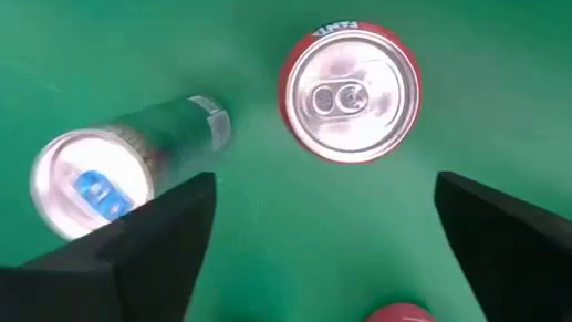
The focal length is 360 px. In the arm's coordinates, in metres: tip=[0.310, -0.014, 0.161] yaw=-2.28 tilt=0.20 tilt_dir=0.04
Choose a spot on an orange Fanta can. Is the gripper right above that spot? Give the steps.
Orange Fanta can: at (351, 95)
Going straight down, the gripper lands at: (339, 152)
Offset right in the image ≈ 0.004 m
Offset up in the image ≈ 0.023 m
Image right, in the arm's axes = (cos(yaw), sin(yaw)) = (cos(-2.28), sin(-2.28)) = (-0.651, -0.759)
Image up, in the arm's axes = (-sin(yaw), cos(yaw)) = (0.759, -0.651)
Move = offset right × image right + offset up × image up = 0.004 × (-0.651, -0.759) + 0.023 × (0.759, -0.651) = (0.015, -0.018) m
New position = tip + move = (0.310, -0.014) + (0.015, -0.018) = (0.325, -0.032) m
Distance to move = √(0.015² + (-0.018)²) = 0.023 m
Lined up (within 0.02 m)? 0.023 ≥ 0.02, so no
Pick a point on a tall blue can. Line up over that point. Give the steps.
Tall blue can: at (97, 178)
Going straight down, the gripper lands at: (339, 152)
Offset right in the image ≈ -0.100 m
Offset up in the image ≈ -0.011 m
Image right, in the arm's axes = (cos(yaw), sin(yaw)) = (cos(-2.28), sin(-2.28)) = (-0.651, -0.759)
Image up, in the arm's axes = (-sin(yaw), cos(yaw)) = (0.759, -0.651)
Move = offset right × image right + offset up × image up = -0.100 × (-0.651, -0.759) + (-0.011) × (0.759, -0.651) = (0.057, 0.083) m
New position = tip + move = (0.310, -0.014) + (0.057, 0.083) = (0.367, 0.069) m
Distance to move = √(0.057² + 0.083²) = 0.101 m
Already lined up (within 0.02 m)? 0.101 ≥ 0.02, so no
